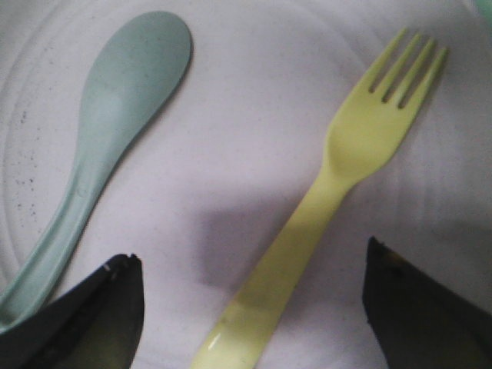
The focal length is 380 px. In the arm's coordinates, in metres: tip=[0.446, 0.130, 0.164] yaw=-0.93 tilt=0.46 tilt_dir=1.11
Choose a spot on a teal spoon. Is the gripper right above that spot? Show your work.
Teal spoon: at (141, 65)
Going straight down, the gripper lands at: (270, 261)
Gap right in the image ≈ -0.046 m
Gap up in the image ≈ 0.077 m
Image right, in the arm's axes = (cos(yaw), sin(yaw)) = (cos(-0.93), sin(-0.93)) = (0.598, -0.802)
Image up, in the arm's axes = (-sin(yaw), cos(yaw)) = (0.802, 0.598)
Move = gap right × image right + gap up × image up = -0.046 × (0.598, -0.802) + 0.077 × (0.802, 0.598) = (0.034, 0.083) m
Goal = tip + move = (0.446, 0.130) + (0.034, 0.083) = (0.480, 0.213) m
Length of the move = √(0.034² + 0.083²) = 0.090 m
Lined up (within 0.02 m)? 0.090 ≥ 0.02, so no
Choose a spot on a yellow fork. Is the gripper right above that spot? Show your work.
Yellow fork: at (370, 126)
Going straight down, the gripper lands at: (270, 261)
Gap right in the image ≈ 0.038 m
Gap up in the image ≈ 0.051 m
Image right, in the arm's axes = (cos(yaw), sin(yaw)) = (cos(-0.93), sin(-0.93)) = (0.598, -0.802)
Image up, in the arm's axes = (-sin(yaw), cos(yaw)) = (0.802, 0.598)
Move = gap right × image right + gap up × image up = 0.038 × (0.598, -0.802) + 0.051 × (0.802, 0.598) = (0.064, 0.000) m
Goal = tip + move = (0.446, 0.130) + (0.064, 0.000) = (0.510, 0.130) m
Length of the move = √(0.064² + 0.000²) = 0.064 m
Lined up (within 0.02 m)? 0.064 ≥ 0.02, so no
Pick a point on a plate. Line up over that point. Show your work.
Plate: at (197, 200)
Going straight down, the gripper lands at: (270, 261)
Gap right in the image ≈ -0.031 m
Gap up in the image ≈ 0.025 m
Image right, in the arm's axes = (cos(yaw), sin(yaw)) = (cos(-0.93), sin(-0.93)) = (0.598, -0.802)
Image up, in the arm's axes = (-sin(yaw), cos(yaw)) = (0.802, 0.598)
Move = gap right × image right + gap up × image up = -0.031 × (0.598, -0.802) + 0.025 × (0.802, 0.598) = (0.002, 0.040) m
Goal = tip + move = (0.446, 0.130) + (0.002, 0.040) = (0.448, 0.170) m
Length of the move = √(0.002² + 0.040²) = 0.040 m
Lined up to begin with (within 0.02 m)? 0.040 ≥ 0.02, so no
